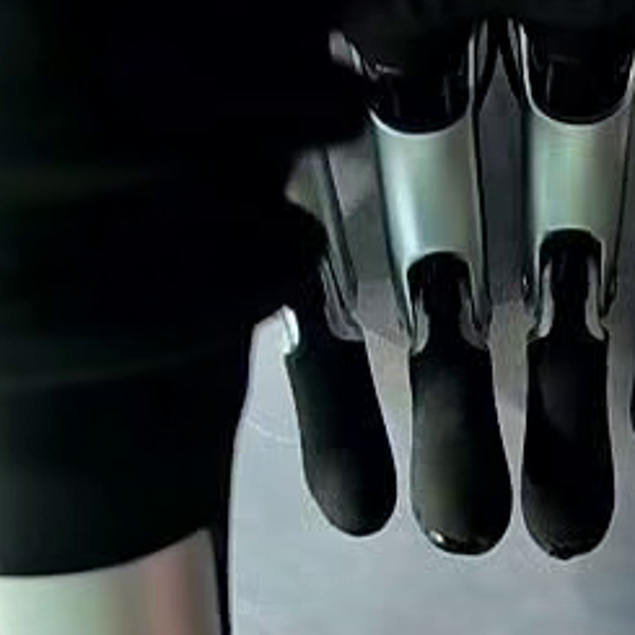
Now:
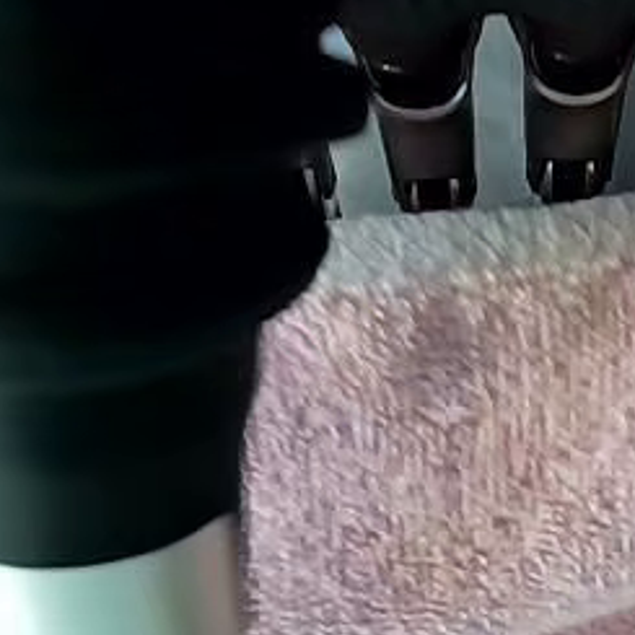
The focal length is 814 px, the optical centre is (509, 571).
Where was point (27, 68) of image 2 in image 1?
on the gripper
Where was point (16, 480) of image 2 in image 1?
on the gripper
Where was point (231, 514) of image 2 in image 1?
on the gripper
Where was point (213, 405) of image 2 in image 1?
on the gripper
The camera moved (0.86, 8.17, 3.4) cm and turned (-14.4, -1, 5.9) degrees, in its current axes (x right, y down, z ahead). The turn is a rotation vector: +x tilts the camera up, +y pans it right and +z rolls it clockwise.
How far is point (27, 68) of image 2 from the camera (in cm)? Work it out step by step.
Match in image 1: it moves with the camera, so can't triangulate
Estimated depth ≈ 4.2 cm
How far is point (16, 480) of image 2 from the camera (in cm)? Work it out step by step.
Match in image 1: it moves with the camera, so can't triangulate
Estimated depth ≈ 5.6 cm
